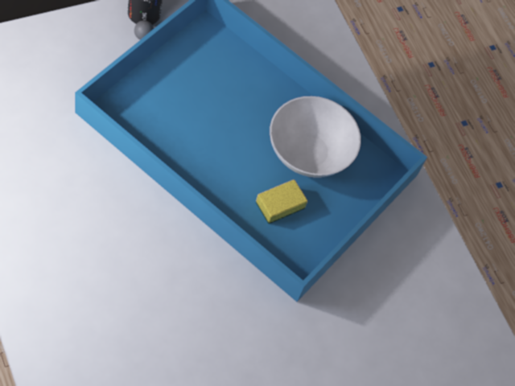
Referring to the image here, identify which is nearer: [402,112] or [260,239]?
[260,239]

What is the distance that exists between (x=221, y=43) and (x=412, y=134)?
2.965 feet

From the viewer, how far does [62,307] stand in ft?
6.681

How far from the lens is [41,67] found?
2.281m

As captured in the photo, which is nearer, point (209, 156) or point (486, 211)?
point (209, 156)

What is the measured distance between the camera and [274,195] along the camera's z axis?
85.56 inches

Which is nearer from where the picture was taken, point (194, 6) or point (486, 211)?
point (194, 6)

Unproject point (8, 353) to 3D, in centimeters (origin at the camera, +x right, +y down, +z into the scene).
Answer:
(-45.0, 29.0, 198.0)

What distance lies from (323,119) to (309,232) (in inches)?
10.15

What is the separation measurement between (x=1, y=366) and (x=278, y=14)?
1058mm

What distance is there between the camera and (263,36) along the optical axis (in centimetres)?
232.5

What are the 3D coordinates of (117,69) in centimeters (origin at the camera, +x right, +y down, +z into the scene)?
(-28.8, -25.3, 224.3)

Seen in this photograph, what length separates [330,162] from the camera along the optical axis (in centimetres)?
226.1

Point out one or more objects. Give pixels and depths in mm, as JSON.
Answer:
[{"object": "sponge", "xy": [281, 201], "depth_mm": 2169}, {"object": "ball", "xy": [142, 29], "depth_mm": 2316}]

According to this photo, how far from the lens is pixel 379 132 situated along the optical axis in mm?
2265

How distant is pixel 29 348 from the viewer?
199.0 centimetres

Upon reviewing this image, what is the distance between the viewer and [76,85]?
2.273 m

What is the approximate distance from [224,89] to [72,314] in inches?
23.39
